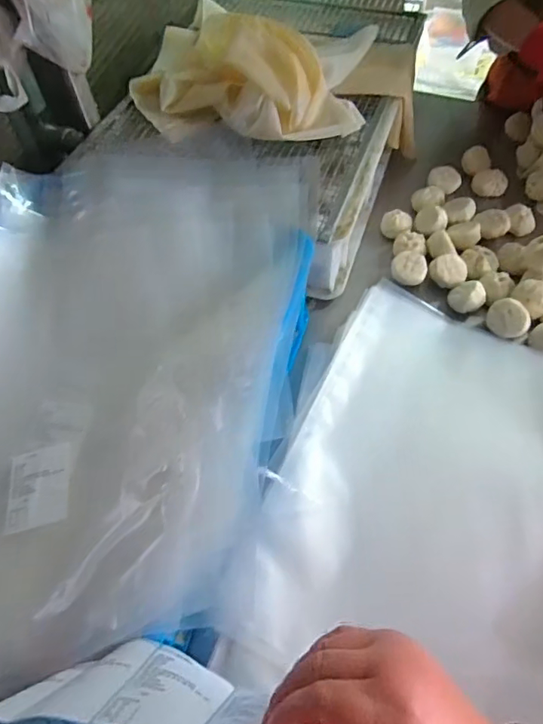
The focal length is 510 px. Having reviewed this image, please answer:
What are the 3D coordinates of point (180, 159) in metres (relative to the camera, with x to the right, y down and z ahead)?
(-0.119, -0.265, 0.655)

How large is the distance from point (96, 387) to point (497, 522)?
447mm

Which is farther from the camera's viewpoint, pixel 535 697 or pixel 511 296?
pixel 511 296

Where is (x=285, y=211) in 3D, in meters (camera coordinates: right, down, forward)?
(0.017, -0.185, 0.617)

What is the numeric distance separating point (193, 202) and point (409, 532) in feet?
1.510

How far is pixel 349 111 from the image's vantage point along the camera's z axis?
2.354 feet

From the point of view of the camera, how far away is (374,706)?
253mm

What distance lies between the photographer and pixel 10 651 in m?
0.421

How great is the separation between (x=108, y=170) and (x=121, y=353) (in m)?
0.258

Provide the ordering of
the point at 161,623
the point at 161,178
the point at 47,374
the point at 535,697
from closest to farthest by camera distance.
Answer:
the point at 161,623
the point at 535,697
the point at 47,374
the point at 161,178

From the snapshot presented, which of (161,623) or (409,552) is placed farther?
(409,552)

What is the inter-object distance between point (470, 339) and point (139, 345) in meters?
0.411

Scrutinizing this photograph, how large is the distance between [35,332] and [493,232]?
0.655 metres

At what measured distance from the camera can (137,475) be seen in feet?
1.544

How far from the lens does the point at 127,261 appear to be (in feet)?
2.018

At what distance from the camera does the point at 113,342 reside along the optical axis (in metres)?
0.577

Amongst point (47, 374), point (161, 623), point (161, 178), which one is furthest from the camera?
point (161, 178)

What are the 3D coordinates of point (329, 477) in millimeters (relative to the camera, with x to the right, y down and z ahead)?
(64, 127, 571)

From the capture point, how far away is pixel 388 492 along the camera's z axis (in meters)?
0.566

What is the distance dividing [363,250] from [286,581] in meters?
0.472

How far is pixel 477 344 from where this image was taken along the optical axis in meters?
0.650

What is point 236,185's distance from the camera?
24.98 inches

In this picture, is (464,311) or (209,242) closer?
(209,242)
